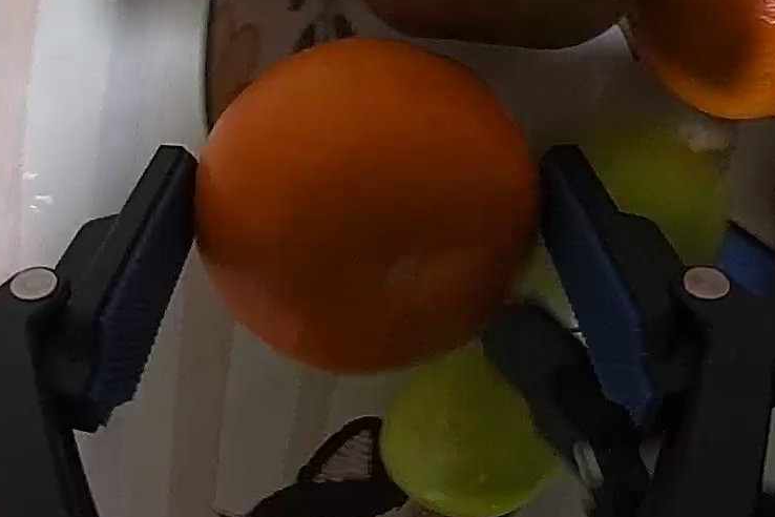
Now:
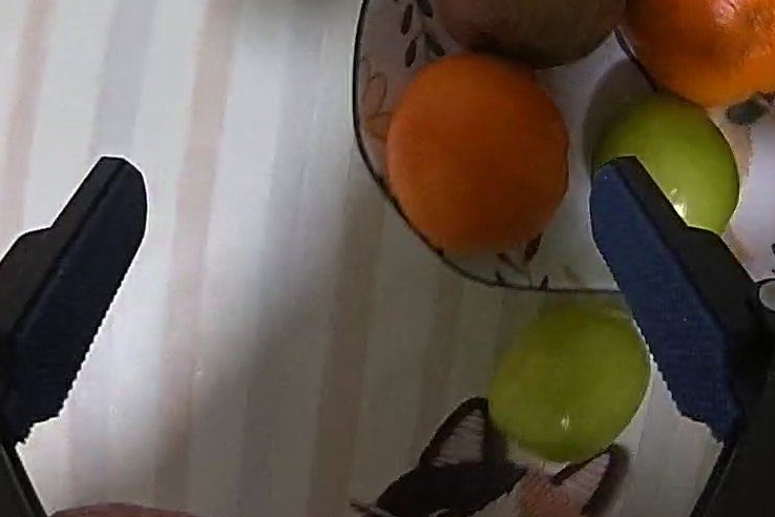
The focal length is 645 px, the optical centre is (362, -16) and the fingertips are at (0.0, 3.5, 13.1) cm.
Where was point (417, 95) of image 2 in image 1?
[301, 83]
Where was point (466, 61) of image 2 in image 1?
[382, 49]
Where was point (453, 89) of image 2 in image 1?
[356, 89]
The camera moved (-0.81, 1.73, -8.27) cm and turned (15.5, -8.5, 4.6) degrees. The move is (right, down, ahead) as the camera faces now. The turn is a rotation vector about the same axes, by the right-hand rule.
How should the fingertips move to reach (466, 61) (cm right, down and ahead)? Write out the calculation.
Same point in image 1: (382, 49)
Lens distortion: small
With the camera's turn undone = (382, 49) rotated by (-15.5, 8.5, -4.6) degrees = (497, 232)
Shift in y = 232 - 61 = 171 px
Pixels from centre = 232 - (-16) = 248 px
Depth = (focal length * move down - pixels from centre * move ahead) / shift = (645 * 1.73 - 248 * (-8.27)) / 171 = (1115.85 - (-2050.96)) / 171 = 3166.81 / 171 = 18.5 cm
Right of the camera = (x - centre x) * depth / focal length = (466 - 362) * 18.5 / 645 = 3.0 cm
Down from the camera = (y - centre y) * depth / focal length = (61 - (-16)) * 18.5 / 645 = 2.2 cm
From the fingertips = (right, down, depth) - fingertips = (3.0, 2.2, 18.5) - (0.0, 3.5, 13.1) = (3.0, -1.3, 5.4) cm
Is that point where the fingertips would close? no
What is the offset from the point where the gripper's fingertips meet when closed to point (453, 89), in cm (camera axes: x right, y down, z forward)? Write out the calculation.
Same point in image 1: (356, 89)
Lens distortion: small
With the camera's turn undone = (356, 89) rotated by (-15.5, 8.5, -4.6) degrees = (473, 280)
Shift in y = 280 - 89 = 191 px
Pixels from centre = 280 - (-16) = 296 px
Depth = (focal length * move down - pixels from centre * move ahead) / shift = (645 * 1.73 - 296 * (-8.27)) / 191 = (1115.85 - (-2447.92)) / 191 = 3563.77 / 191 = 18.7 cm
Right of the camera = (x - centre x) * depth / focal length = (453 - 362) * 18.7 / 645 = 2.6 cm
Down from the camera = (y - centre y) * depth / focal length = (89 - (-16)) * 18.7 / 645 = 3.0 cm
From the fingertips = (right, down, depth) - fingertips = (2.6, 3.0, 18.7) - (0.0, 3.5, 13.1) = (2.6, -0.5, 5.6) cm
Is that point where the fingertips would close? no
